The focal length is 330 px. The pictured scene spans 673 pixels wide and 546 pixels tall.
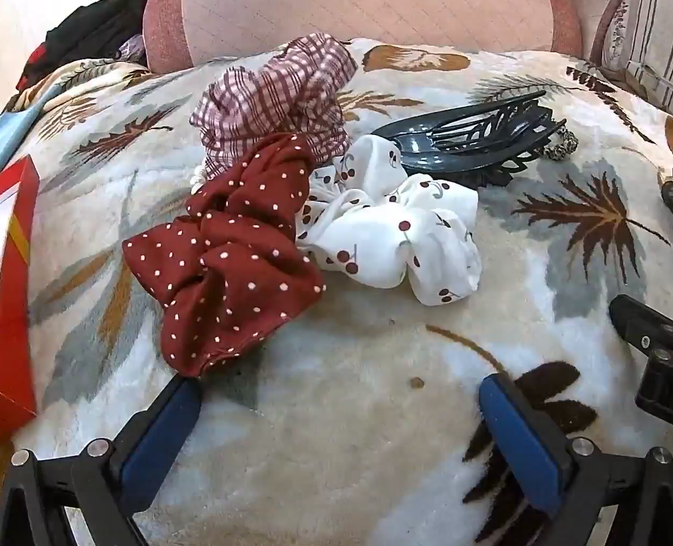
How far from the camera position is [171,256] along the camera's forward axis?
94mm

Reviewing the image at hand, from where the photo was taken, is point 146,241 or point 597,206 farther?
point 597,206

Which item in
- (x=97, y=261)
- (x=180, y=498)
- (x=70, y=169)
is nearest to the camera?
(x=180, y=498)

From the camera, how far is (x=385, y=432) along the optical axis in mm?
94

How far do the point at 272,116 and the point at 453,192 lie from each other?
7.4cm

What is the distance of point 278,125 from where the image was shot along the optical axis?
110 millimetres

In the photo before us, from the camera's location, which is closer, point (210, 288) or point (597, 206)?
point (210, 288)

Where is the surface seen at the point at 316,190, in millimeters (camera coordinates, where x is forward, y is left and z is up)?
(129, 8, 33)

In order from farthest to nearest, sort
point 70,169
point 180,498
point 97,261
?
point 70,169, point 97,261, point 180,498

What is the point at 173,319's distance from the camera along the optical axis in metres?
0.09

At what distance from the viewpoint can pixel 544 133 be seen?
137mm

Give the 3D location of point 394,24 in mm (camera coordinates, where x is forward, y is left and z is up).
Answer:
(389, -86, 381)

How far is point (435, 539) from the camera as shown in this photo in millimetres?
69

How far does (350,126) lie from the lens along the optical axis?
0.644 ft

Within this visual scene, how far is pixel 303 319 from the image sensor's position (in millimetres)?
122

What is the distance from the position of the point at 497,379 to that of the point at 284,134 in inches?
4.45

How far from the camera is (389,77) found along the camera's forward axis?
0.26 metres

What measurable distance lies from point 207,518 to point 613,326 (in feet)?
0.58

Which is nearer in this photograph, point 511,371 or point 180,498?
point 180,498

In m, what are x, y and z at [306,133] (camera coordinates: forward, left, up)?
(0.117, 0.012, 0.053)

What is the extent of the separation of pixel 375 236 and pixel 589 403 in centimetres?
10.3

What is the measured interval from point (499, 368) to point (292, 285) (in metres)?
0.08

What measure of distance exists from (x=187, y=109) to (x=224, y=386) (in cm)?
25.5
